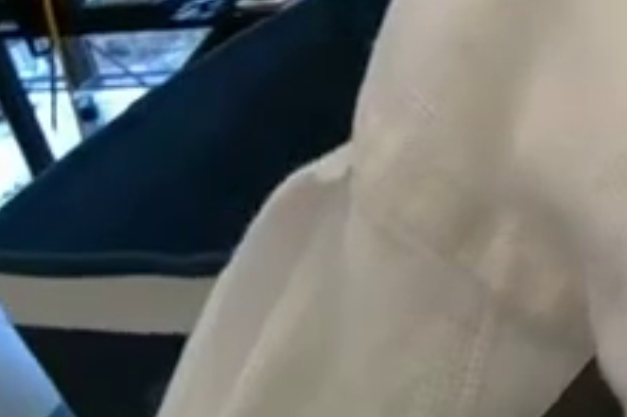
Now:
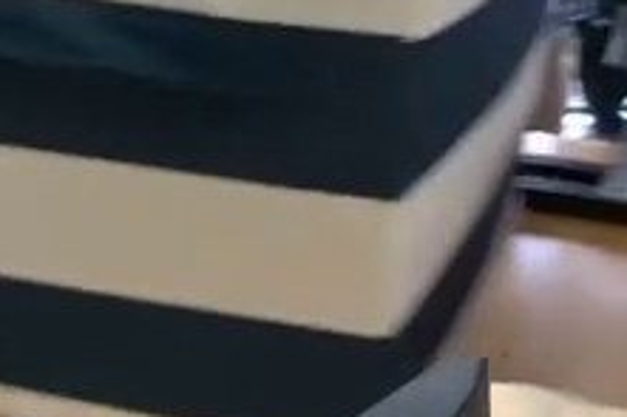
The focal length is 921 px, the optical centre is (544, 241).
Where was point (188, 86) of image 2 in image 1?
hidden
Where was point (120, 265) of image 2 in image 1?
out of view
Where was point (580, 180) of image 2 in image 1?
out of view
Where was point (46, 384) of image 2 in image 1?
out of view
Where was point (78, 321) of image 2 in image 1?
out of view
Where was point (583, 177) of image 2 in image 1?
out of view
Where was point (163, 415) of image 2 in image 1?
out of view
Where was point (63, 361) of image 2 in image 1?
out of view
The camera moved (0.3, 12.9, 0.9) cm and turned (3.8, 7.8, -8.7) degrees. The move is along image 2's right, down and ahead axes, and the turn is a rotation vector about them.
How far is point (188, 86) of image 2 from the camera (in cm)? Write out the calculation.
Same point in image 1: hidden, so can't triangulate
Depth by eye ≈ 33.2 cm
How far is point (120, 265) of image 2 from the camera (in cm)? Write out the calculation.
Same point in image 1: out of view, so can't triangulate
Depth by eye ≈ 39.6 cm
